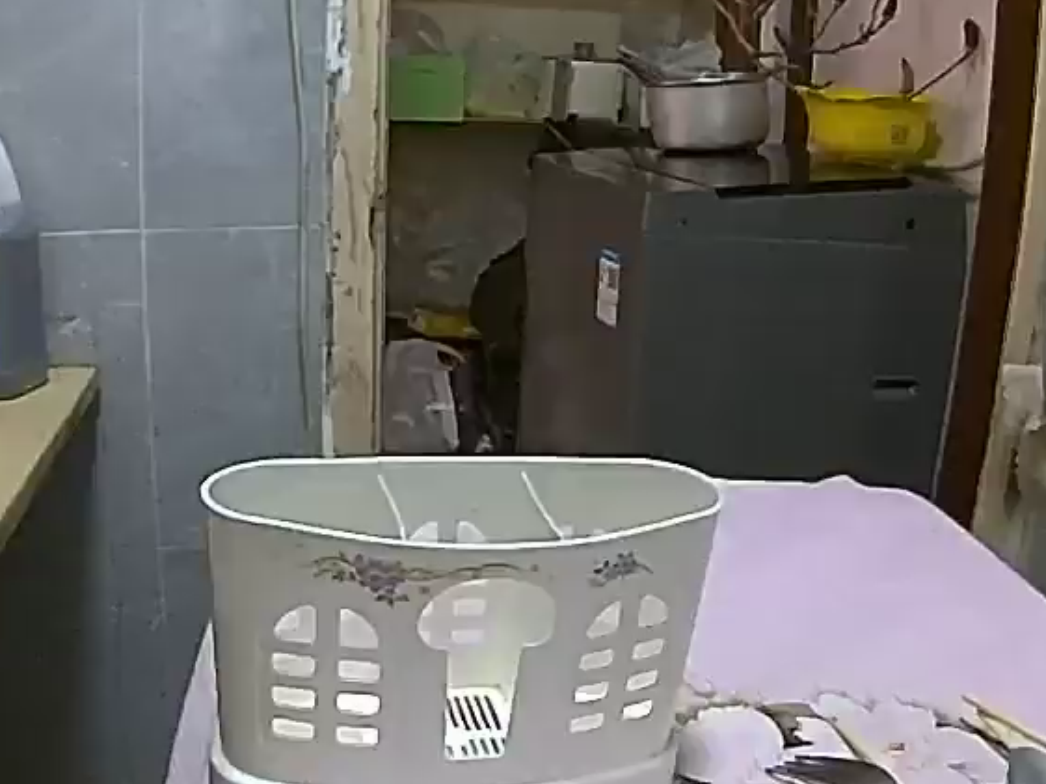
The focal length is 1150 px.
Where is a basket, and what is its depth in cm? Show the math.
Pixel: (451, 647)
Endpoints: (214, 652), (689, 641)
Span in the image = sqrt((689 - 214)^2 + (652 - 641)^2) = 475 px
Actual span: about 17.5 cm
Distance from the camera = focal length * actual span / span in the image = 1150 * 17.5 / 475 = 42.4 cm
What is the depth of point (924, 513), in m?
0.76
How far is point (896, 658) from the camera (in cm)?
56.2
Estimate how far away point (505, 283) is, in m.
1.96
